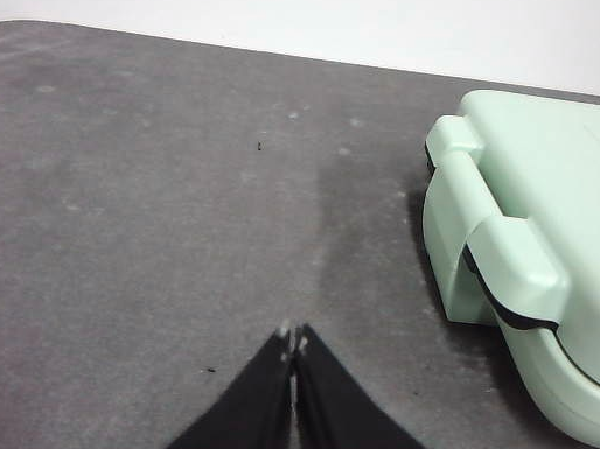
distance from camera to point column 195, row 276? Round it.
12 in.

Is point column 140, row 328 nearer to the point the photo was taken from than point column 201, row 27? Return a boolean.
True

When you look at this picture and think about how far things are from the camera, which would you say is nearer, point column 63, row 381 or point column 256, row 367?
Point column 256, row 367.

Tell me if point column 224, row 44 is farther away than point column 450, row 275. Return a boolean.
True

